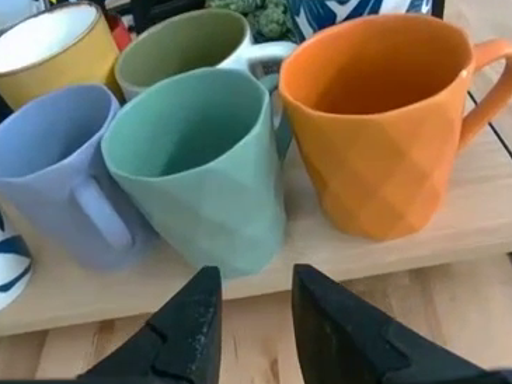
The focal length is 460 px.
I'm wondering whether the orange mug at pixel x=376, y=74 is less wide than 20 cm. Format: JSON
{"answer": true}
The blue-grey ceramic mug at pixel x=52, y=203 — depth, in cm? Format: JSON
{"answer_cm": 24.9}
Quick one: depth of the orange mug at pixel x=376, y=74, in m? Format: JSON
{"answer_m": 0.252}
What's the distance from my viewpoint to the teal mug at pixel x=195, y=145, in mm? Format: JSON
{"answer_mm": 279}
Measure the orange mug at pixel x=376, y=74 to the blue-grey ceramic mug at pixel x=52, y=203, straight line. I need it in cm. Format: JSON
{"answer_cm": 19.3}
